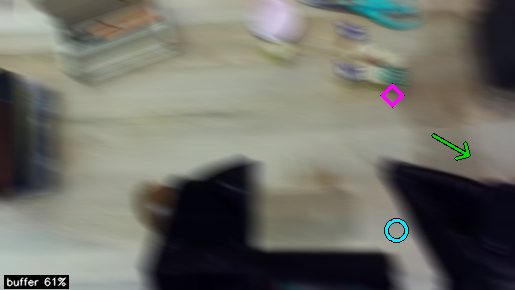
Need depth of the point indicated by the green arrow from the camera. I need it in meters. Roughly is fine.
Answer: 0.49 meters
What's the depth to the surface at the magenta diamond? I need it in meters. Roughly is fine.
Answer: 0.52 meters
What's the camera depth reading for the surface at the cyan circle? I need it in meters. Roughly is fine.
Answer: 0.47 meters
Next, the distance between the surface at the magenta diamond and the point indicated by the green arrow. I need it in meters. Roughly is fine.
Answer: 0.16 meters
